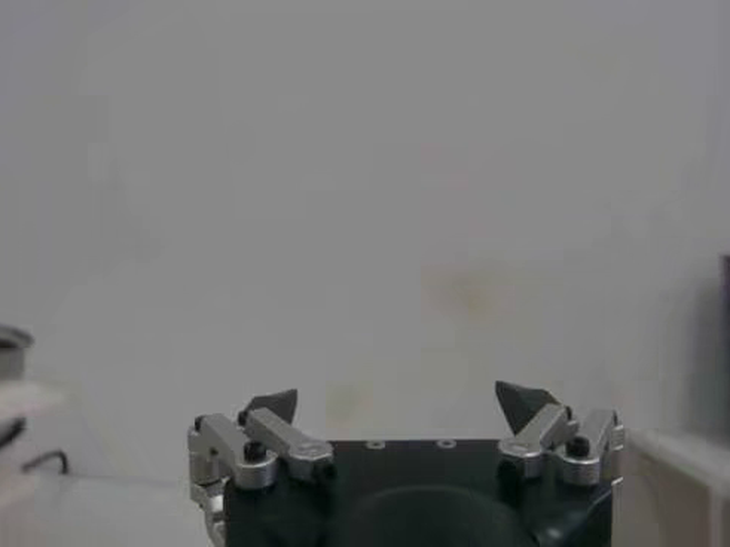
> Now find how far the point at 579,358 is from the point at 476,128. In mm, please.
363
> Is the point at 72,405 more remote from the camera than the point at 440,510? Answer yes or no.
yes
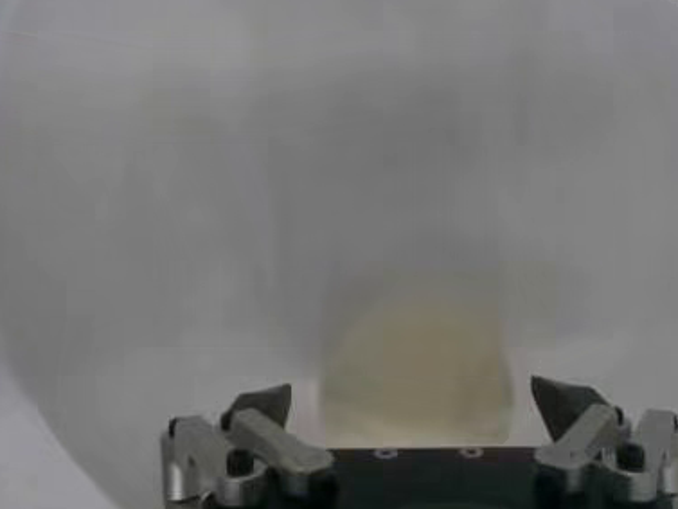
> Now find how far the point at 488,121 is from the point at 644,4. In mm, please.
85
